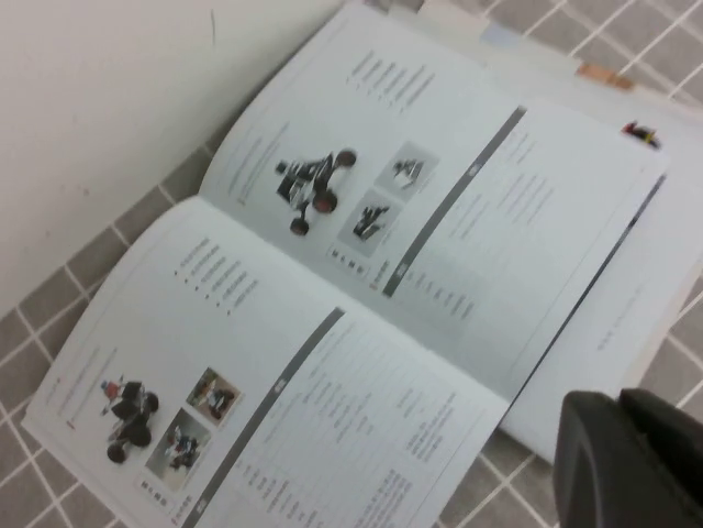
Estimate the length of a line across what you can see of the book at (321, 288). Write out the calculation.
Actual size: about 28.5 cm
Edges: (189, 199), (504, 412)
Size in pixels = sqrt((504 - 189)^2 + (412 - 199)^2) = 380 px
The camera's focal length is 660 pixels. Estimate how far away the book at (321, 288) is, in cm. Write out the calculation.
Distance = focal length * actual size / size in pixels = 660 * 28.5 / 380 = 49.5 cm
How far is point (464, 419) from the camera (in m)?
0.423
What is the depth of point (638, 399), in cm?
10.1
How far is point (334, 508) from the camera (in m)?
0.418
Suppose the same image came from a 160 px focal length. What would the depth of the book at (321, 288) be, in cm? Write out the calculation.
Distance = focal length * actual size / size in pixels = 160 * 28.5 / 380 = 12.0 cm
